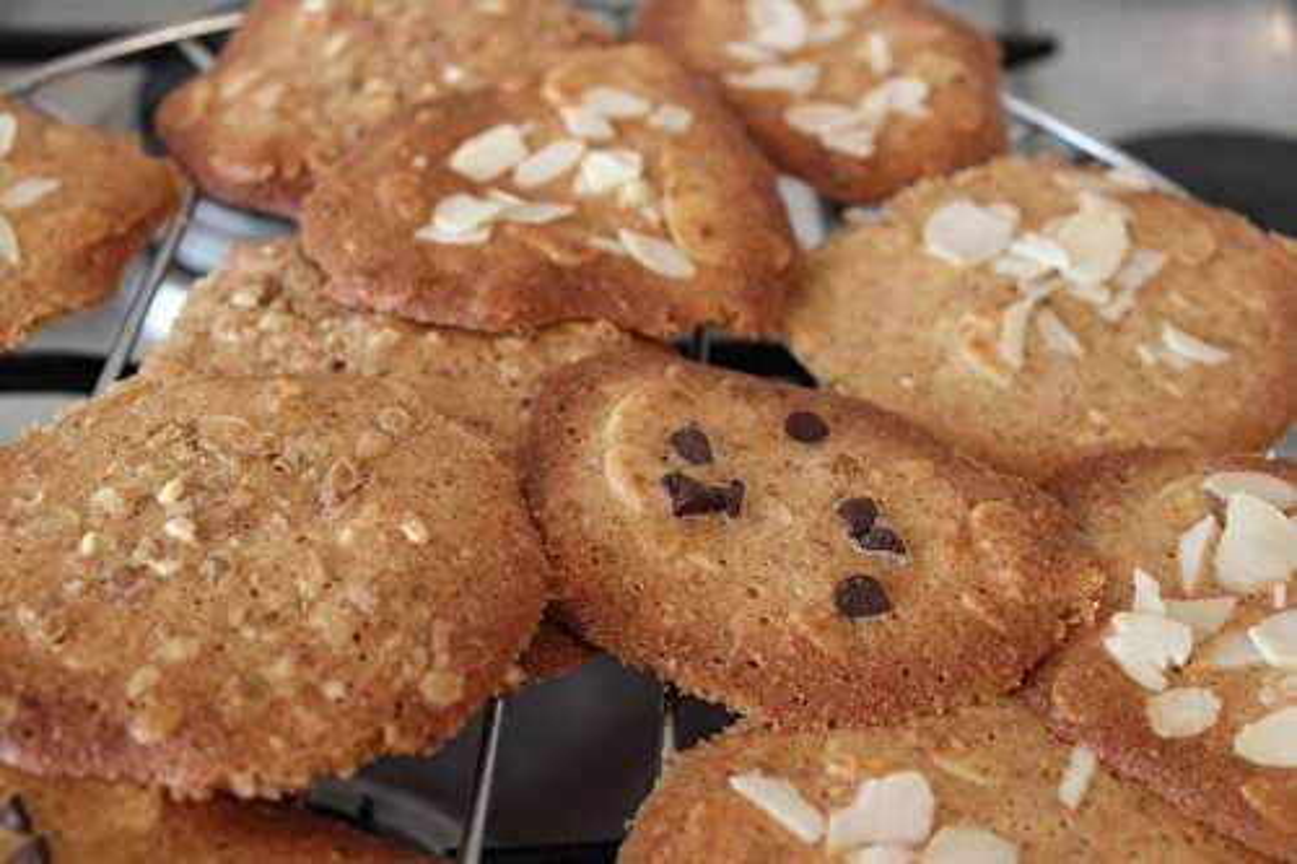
the almond flake seen at <885, 813> how wide
[centimetres] No need to be exact. Number only.

1

how far away is the almond flake seen at <885, 813> from the camera in this shot
[centimetres] No need to be exact. Number only.

30

Depth estimate for the cookie seen at <792, 546>, please. [centimetres] No need to be exact. Number only.

32

Among the cookie seen at <792, 546> and the almond flake seen at <885, 813>, which one is larger lengthwise?

cookie

